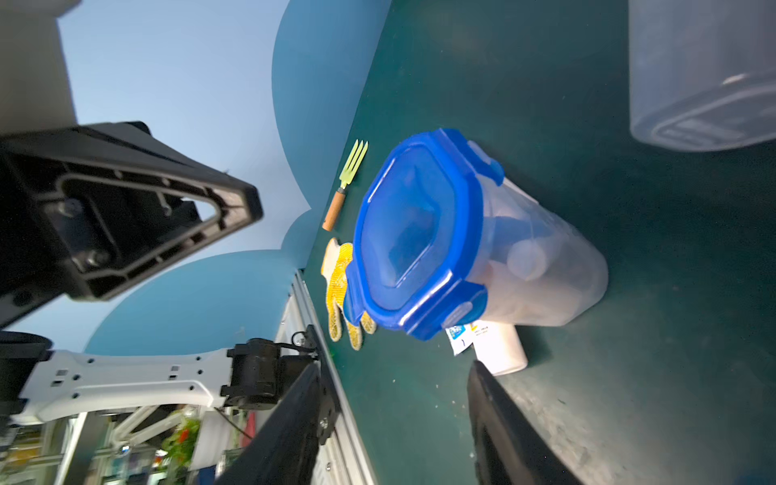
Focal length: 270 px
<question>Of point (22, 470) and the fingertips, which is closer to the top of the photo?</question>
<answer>the fingertips</answer>
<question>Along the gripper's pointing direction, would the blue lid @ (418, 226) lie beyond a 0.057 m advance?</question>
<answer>no</answer>
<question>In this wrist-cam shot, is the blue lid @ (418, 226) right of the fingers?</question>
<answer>yes</answer>
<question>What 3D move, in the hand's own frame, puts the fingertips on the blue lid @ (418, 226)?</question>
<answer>right 0.012 m, up 0.035 m and forward 0.044 m</answer>
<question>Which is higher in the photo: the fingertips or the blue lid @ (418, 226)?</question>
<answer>the blue lid @ (418, 226)</answer>
